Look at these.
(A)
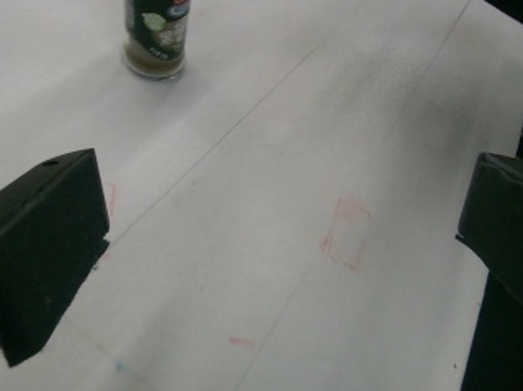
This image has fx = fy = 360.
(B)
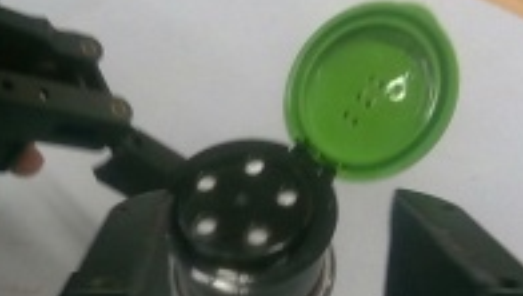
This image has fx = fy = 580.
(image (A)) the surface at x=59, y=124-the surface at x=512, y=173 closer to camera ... The surface at x=512, y=173.
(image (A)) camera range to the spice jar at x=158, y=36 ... 20.7 cm.
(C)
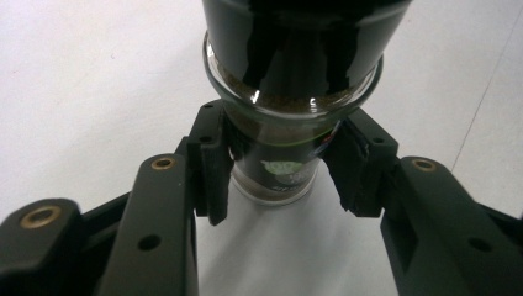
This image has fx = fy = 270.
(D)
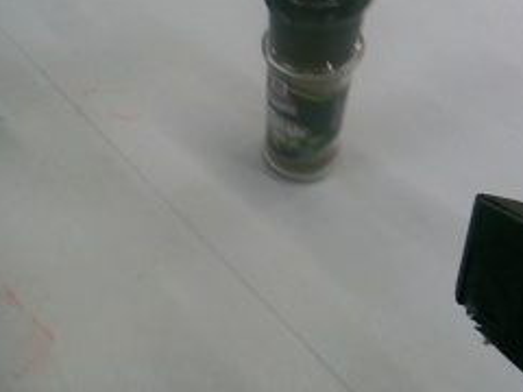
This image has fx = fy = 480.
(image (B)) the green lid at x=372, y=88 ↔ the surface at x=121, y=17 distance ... 24.5 cm.
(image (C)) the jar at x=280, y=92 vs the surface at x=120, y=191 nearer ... The jar at x=280, y=92.
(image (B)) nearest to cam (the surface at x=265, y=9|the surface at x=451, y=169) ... The surface at x=451, y=169.
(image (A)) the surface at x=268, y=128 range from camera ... 24.9 cm.
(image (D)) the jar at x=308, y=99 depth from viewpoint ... 20.9 cm.
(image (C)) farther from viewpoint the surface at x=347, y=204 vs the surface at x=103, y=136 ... The surface at x=103, y=136.
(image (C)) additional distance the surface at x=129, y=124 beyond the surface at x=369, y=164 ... 7.9 cm.
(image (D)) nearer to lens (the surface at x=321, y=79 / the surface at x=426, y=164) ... The surface at x=321, y=79.
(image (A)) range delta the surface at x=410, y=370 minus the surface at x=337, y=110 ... -8.2 cm.
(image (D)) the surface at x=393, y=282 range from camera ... 23.1 cm.
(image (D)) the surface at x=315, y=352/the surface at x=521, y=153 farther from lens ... The surface at x=521, y=153.
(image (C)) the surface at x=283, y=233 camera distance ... 11.9 cm.
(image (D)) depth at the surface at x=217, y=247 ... 23.8 cm.
